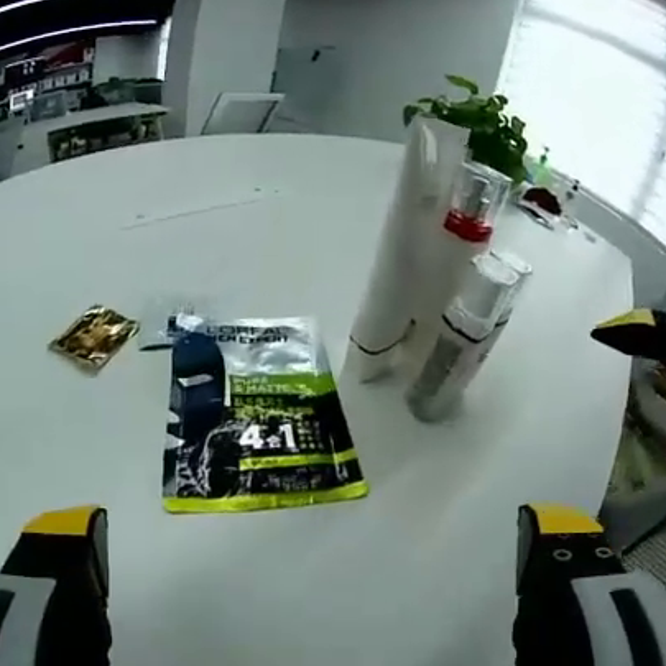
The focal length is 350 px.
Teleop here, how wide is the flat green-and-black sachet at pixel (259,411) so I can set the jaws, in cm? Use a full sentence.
The span of the flat green-and-black sachet at pixel (259,411) from edge to edge is 11.8 cm.
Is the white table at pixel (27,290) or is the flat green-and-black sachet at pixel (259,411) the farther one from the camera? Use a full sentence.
Between the flat green-and-black sachet at pixel (259,411) and the white table at pixel (27,290), the one that lies farther from the camera is the white table.
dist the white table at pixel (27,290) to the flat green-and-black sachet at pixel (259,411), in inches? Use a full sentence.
Measured point to point, the white table at pixel (27,290) and the flat green-and-black sachet at pixel (259,411) are 11.7 in apart.
